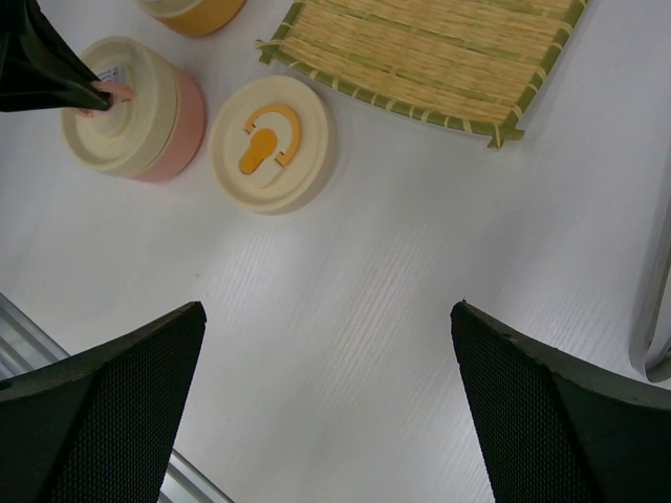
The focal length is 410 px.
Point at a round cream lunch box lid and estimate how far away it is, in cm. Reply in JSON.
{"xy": [291, 165], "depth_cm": 33.4}
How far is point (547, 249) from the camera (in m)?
0.28
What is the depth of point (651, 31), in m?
0.26
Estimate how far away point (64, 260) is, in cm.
44.7
